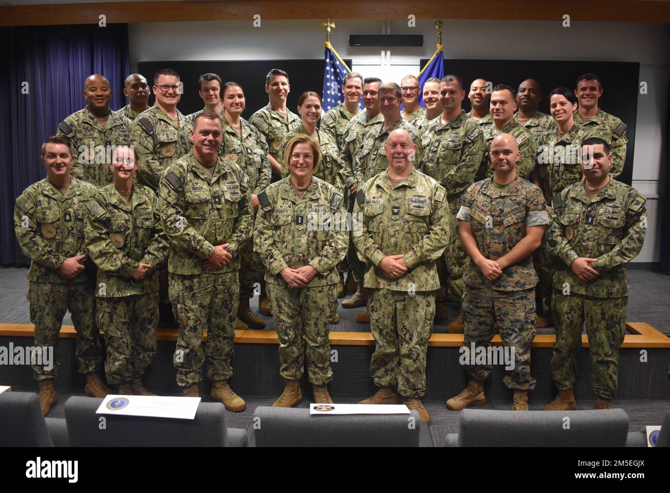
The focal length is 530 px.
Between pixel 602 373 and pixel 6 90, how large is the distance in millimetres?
7625

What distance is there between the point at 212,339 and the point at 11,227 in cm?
527

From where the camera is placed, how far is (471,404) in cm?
350

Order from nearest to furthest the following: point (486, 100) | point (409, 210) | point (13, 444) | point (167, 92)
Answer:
point (13, 444) < point (409, 210) < point (167, 92) < point (486, 100)

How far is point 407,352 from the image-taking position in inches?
127

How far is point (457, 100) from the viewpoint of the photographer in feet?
12.9

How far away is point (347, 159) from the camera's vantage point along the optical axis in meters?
4.43

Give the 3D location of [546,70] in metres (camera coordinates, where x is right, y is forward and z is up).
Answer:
(2.56, 6.38, 2.12)

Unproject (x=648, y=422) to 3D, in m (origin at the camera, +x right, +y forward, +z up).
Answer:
(1.98, 3.33, -1.11)

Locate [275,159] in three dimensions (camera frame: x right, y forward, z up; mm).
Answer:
(-509, 4551, 753)

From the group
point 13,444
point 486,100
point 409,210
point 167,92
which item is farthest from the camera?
point 486,100

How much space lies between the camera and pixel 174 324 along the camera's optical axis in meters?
3.99

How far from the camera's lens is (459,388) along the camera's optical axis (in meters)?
3.64

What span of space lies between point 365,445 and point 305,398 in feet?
6.82

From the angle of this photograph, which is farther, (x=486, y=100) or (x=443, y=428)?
(x=486, y=100)

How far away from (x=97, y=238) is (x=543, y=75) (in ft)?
17.9

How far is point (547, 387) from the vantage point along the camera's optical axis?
144 inches

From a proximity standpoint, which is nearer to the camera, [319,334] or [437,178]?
[319,334]

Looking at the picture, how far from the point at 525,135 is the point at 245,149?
2099mm

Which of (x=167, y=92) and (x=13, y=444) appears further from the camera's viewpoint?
(x=167, y=92)

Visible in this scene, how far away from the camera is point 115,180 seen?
3.33 meters

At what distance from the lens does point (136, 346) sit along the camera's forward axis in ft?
11.4

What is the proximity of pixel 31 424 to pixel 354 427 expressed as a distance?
3.35 ft
